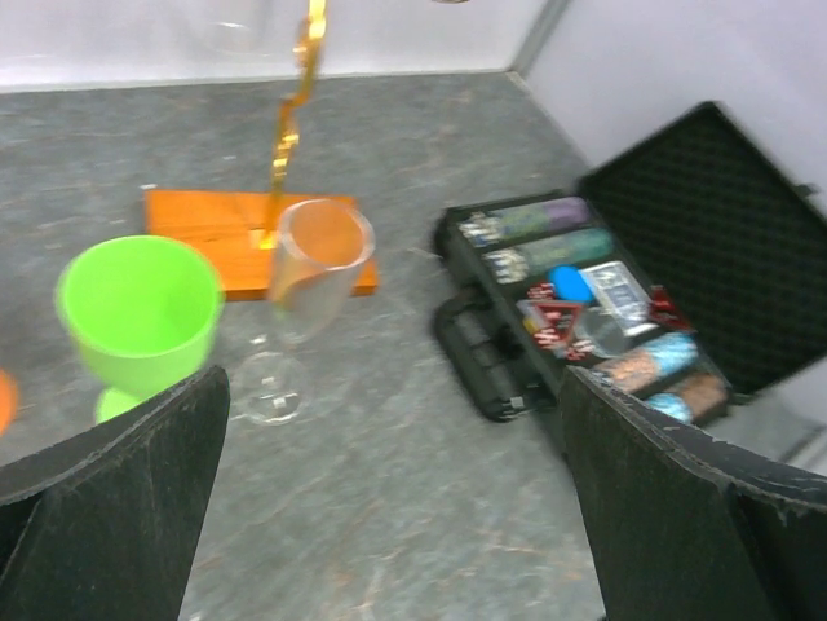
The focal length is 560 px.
Prompt: Which way should the gripper drift, left or right, to steer clear of the green cup seen at (138, 287)?
Response: Right.

Prompt: Of right or left, which half of the picture contains the green cup seen at (138, 287)?
Response: Left.

